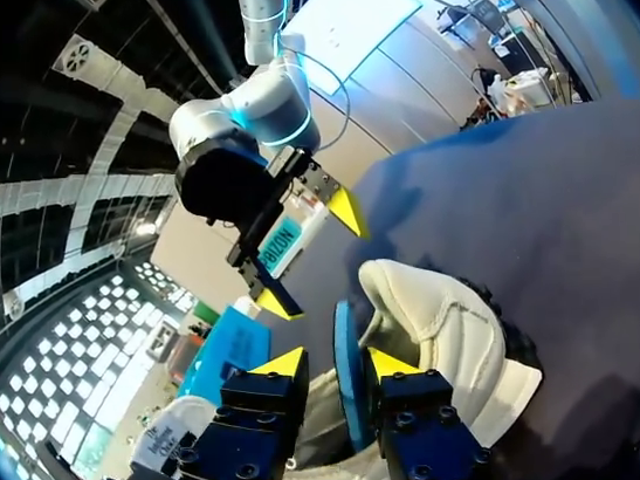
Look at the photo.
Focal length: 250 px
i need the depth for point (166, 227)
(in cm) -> 225.6 centimeters
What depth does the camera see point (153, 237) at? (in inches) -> 262.6 inches
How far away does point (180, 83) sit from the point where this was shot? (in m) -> 4.587 meters
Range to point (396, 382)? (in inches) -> 2.9 inches
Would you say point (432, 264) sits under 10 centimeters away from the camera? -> no
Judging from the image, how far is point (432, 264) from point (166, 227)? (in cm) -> 265.9 centimeters
